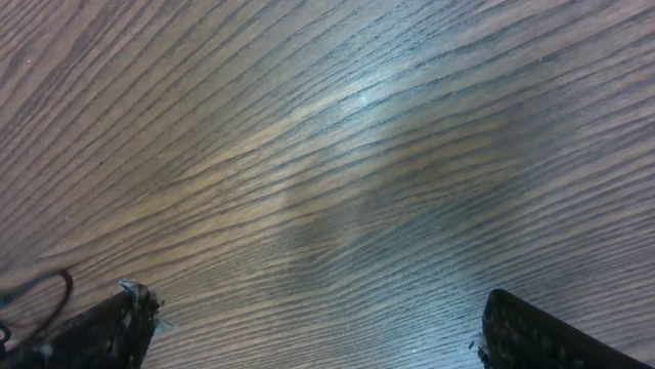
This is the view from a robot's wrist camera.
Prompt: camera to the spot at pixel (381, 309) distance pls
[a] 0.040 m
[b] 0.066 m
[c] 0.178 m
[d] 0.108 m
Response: [c] 0.178 m

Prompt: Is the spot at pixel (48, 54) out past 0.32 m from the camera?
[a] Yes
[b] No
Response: [b] No

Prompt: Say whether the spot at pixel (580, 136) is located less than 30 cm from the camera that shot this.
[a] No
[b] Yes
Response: [b] Yes

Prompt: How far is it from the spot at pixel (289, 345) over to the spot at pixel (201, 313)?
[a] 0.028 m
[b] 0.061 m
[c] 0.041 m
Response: [b] 0.061 m

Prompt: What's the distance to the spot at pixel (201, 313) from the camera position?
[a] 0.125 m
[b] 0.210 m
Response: [b] 0.210 m

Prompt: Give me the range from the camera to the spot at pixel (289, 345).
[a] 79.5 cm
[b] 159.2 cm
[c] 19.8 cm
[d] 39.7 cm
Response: [c] 19.8 cm

